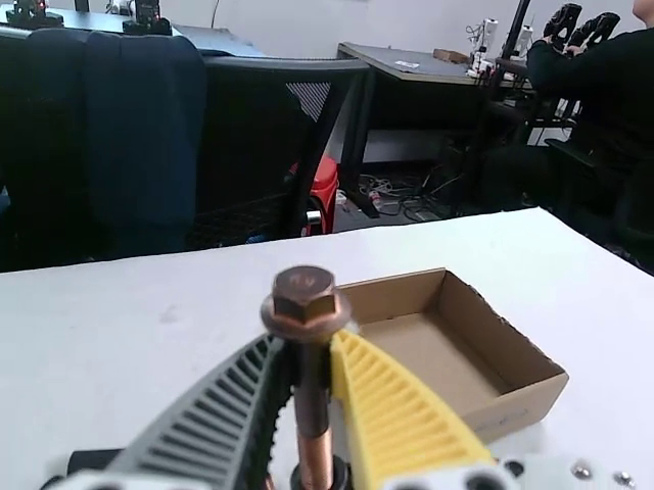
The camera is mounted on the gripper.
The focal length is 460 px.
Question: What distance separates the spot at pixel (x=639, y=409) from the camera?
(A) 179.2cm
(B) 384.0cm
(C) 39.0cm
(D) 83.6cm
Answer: (C)

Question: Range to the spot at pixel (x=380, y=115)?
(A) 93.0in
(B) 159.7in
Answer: (A)

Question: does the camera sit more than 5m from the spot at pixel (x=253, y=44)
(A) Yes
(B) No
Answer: (B)

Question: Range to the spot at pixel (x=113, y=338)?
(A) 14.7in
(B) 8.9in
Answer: (A)

